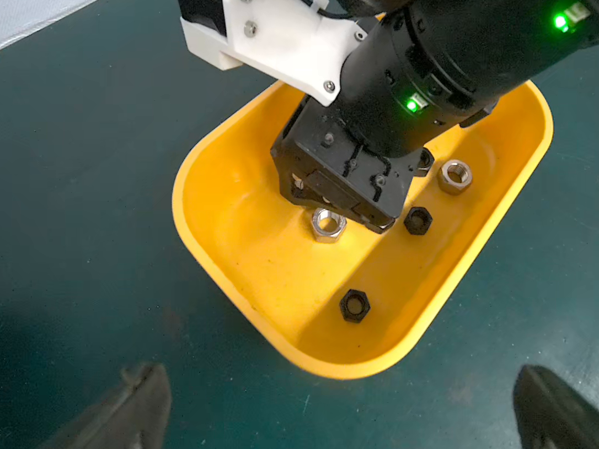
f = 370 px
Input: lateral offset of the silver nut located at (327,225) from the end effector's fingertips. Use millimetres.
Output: Left by 11 mm.
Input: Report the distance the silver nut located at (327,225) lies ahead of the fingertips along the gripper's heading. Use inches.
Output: Around 6.5 in.
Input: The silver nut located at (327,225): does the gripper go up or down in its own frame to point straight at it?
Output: Down.
